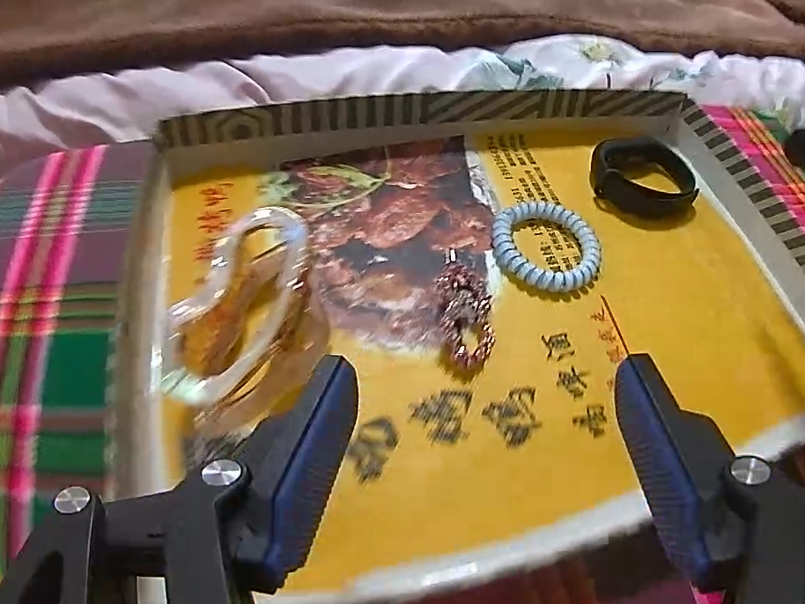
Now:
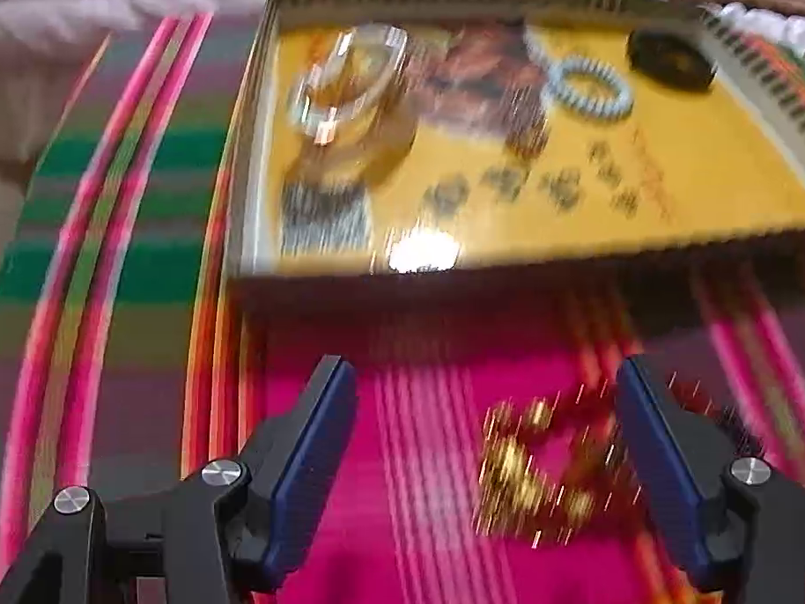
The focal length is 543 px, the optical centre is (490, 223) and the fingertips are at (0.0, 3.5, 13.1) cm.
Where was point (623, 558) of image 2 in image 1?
out of view
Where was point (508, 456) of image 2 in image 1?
out of view
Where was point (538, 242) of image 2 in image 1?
[484, 507]
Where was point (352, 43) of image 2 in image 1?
[247, 226]
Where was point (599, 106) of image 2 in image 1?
[558, 277]
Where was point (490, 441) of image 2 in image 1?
out of view
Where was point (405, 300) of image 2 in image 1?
out of view
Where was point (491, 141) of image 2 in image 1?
[423, 352]
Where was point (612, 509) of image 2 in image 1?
out of view
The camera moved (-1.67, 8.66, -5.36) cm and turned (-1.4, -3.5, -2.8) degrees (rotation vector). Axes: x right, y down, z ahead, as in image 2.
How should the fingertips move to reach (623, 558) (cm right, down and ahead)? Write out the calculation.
Same point in image 1: out of view, so can't triangulate
Depth by eye ~ 14.8 cm
Right of the camera ~ 4.3 cm
Down from the camera ~ 10.9 cm
From the fingertips = (right, down, depth) - fingertips = (4.3, 10.9, 14.8) - (0.0, 3.5, 13.1) = (4.3, 7.4, 1.7) cm
Between the fingers? no
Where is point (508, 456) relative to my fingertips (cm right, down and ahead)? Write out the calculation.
Same point in image 1: out of view, so can't triangulate
Depth by eye ~ 16.0 cm
Right of the camera ~ 0.6 cm
Down from the camera ~ 7.3 cm
From the fingertips = (right, down, depth) - fingertips = (0.6, 7.3, 16.0) - (0.0, 3.5, 13.1) = (0.6, 3.8, 2.9) cm
Between the fingers? no
